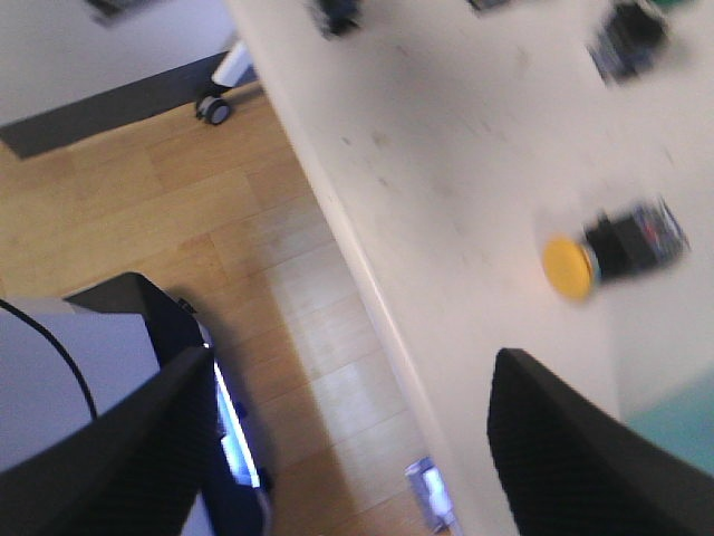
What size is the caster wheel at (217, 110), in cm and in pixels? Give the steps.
Physical size ≈ 7.4 cm
Edges: (196, 110), (230, 110)
Size in pixels = 230 − 196 = 34 px
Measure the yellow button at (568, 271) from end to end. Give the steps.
Physical size ≈ 3.9 cm
Edges: (555, 237), (580, 298)
Size in pixels = √((580 − 555)² + (298 − 237)²) = 66 px
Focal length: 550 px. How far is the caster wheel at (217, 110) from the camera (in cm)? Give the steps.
Distance from the camera = focal length × physical size / size in pixels = 550 × 7.4 / 34 = 119.7 cm
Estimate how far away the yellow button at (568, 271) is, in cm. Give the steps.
Distance from the camera = focal length × physical size / size in pixels = 550 × 3.9 / 66 = 32.5 cm
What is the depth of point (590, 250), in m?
0.323
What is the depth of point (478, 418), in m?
0.322
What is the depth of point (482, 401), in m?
0.325
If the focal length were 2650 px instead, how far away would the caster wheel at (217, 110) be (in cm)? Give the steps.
Distance from the camera = focal length × physical size / size in pixels = 2650 × 7.4 / 34 = 576.8 cm
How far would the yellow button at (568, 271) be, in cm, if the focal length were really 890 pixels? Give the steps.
Distance from the camera = focal length × physical size / size in pixels = 890 × 3.9 / 66 = 52.6 cm
